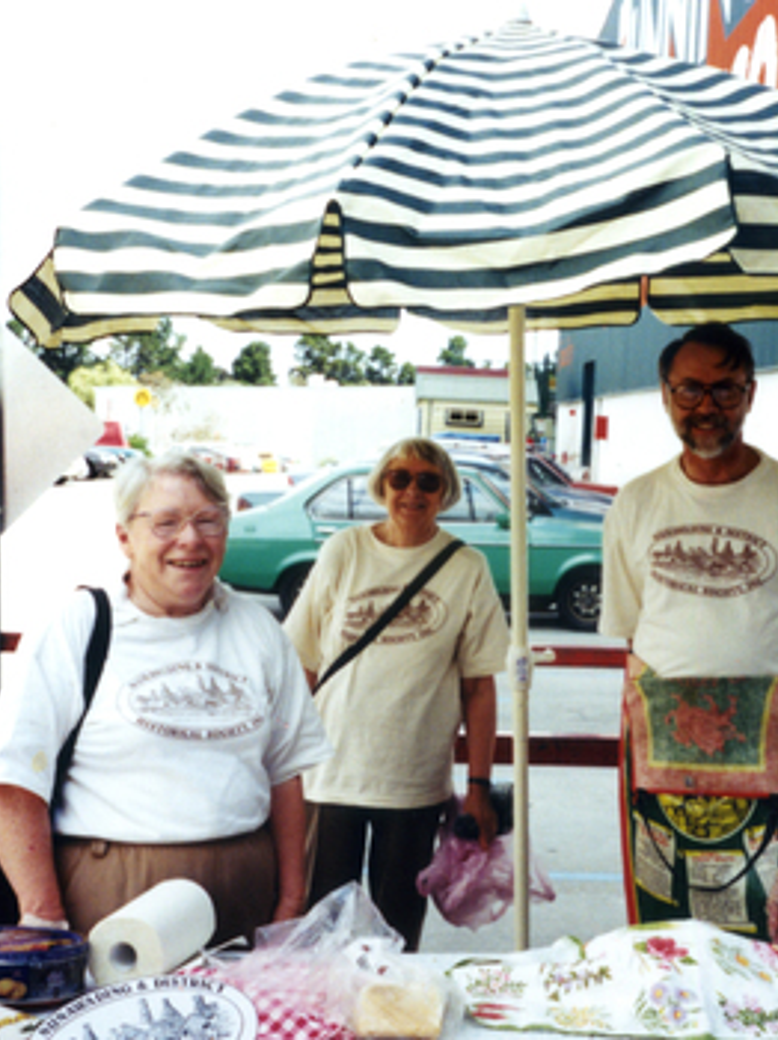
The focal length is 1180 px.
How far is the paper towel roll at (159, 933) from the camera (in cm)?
220.5
